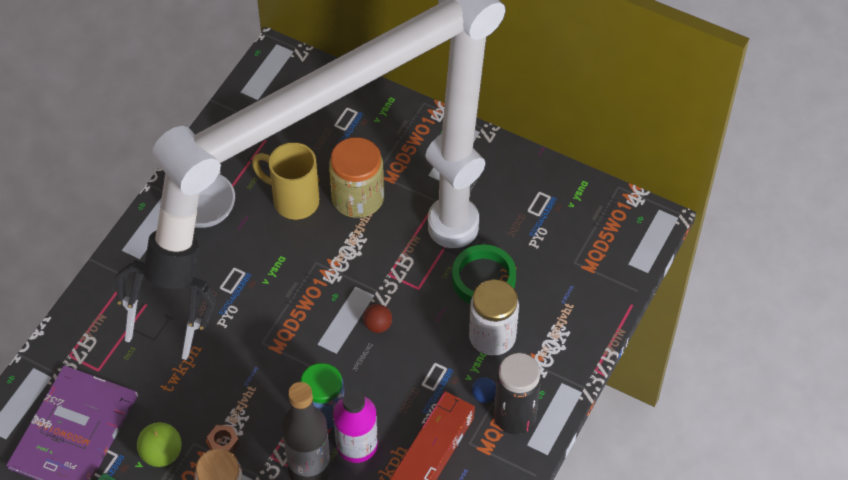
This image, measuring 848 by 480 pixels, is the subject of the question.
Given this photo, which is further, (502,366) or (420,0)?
(420,0)

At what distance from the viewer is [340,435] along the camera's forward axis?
2397 mm

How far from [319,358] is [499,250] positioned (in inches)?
12.54

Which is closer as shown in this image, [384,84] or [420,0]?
[420,0]

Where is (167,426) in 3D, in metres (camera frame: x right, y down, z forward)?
(-0.359, 0.261, 2.427)

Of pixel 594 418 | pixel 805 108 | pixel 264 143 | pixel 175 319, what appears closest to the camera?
pixel 175 319

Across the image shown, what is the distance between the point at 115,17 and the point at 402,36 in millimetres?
1666

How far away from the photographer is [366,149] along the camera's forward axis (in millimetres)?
2611

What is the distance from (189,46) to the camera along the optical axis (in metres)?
3.69

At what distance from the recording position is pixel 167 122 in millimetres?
3579

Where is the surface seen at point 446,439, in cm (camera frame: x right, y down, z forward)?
(3.1, 27.9, 243.0)

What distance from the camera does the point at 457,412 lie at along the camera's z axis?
2.45 metres

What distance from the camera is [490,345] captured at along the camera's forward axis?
251.5cm

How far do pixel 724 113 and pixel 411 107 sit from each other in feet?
1.82

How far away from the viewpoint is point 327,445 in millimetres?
2368

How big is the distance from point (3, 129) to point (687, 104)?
64.71 inches

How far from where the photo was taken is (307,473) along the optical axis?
2.39 m

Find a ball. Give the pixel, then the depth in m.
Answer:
[484,390], 2.476 m
